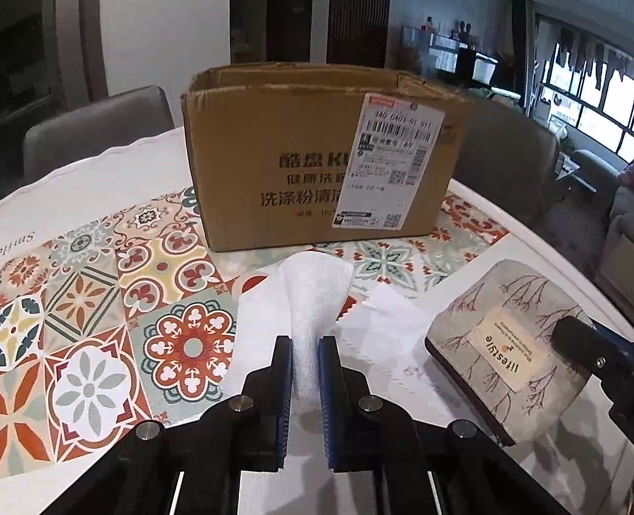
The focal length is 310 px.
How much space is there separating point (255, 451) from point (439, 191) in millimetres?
274

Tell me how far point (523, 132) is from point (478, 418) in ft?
1.471

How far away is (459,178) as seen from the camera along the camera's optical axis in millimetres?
475

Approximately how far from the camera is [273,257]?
0.905ft

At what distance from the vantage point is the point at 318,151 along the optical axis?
22.4 cm

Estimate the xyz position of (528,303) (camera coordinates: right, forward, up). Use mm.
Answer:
(118, 140, -25)

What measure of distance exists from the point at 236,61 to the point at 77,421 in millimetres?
3807

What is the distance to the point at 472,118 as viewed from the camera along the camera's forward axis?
0.453 m

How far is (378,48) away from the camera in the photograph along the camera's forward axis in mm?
2318

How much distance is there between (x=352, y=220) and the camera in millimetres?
279

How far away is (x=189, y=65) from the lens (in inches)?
43.11

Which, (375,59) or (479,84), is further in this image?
(479,84)

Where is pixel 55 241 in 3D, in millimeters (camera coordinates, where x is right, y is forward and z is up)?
(-325, 278, 24)

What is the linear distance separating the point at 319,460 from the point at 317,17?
2896 millimetres

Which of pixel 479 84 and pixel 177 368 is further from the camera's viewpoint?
pixel 479 84

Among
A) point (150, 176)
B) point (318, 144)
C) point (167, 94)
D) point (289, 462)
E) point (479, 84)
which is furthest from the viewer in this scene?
point (479, 84)

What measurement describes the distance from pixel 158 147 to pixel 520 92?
4834 mm

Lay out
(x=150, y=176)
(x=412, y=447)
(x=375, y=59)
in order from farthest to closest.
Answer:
(x=375, y=59) → (x=150, y=176) → (x=412, y=447)

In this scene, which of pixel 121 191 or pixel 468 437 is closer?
pixel 468 437

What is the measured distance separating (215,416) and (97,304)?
22.5 cm

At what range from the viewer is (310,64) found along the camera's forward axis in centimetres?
29.7

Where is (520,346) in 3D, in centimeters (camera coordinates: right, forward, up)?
(11.1, 13.4, -4.7)

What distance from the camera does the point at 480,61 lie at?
9.318 feet
